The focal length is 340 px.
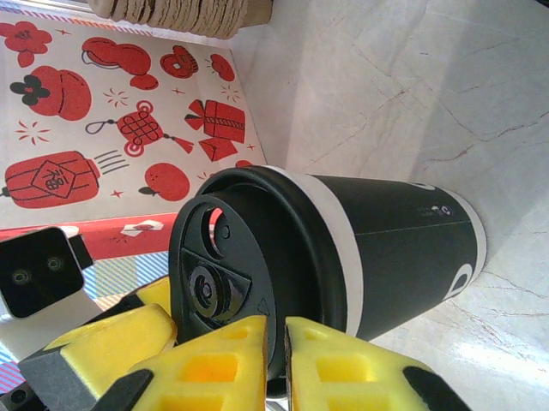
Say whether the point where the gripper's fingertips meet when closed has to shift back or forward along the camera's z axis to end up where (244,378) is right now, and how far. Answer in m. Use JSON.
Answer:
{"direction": "back", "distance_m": 0.033}

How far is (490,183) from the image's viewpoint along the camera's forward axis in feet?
0.537

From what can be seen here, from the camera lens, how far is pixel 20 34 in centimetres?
28.9

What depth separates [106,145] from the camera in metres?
0.281

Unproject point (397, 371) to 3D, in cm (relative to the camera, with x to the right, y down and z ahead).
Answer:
(2.3, 3.0, 6.2)

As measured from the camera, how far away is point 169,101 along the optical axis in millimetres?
329

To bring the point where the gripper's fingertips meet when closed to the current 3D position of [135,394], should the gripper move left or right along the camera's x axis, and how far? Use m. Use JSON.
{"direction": "left", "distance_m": 0.024}

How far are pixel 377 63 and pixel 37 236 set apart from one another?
230 millimetres

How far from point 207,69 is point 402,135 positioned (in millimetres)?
250

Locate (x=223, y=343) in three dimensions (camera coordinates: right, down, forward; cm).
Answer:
(-1.0, 3.0, 7.3)

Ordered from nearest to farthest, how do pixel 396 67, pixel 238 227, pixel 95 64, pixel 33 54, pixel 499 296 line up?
pixel 238 227
pixel 499 296
pixel 396 67
pixel 33 54
pixel 95 64

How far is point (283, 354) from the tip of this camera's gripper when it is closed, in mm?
11

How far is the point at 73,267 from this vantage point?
198 mm

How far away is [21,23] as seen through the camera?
0.966 feet

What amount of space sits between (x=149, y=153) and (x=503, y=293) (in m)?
0.272

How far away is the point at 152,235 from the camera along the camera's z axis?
333 mm

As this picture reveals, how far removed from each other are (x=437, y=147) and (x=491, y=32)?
0.058m

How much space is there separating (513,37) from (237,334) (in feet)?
0.568

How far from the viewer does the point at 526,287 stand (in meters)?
0.154

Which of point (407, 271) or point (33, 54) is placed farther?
point (33, 54)

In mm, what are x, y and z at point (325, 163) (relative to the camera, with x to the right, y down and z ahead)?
(44, -35, 271)

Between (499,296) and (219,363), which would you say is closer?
(219,363)

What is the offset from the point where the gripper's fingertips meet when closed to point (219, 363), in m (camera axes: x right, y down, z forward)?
(-0.012, -0.002, -0.023)

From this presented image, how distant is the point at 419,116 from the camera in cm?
19.4

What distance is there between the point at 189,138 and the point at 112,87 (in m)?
0.082

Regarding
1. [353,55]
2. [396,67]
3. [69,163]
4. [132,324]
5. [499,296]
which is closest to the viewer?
[132,324]

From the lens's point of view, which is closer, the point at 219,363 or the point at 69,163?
the point at 219,363
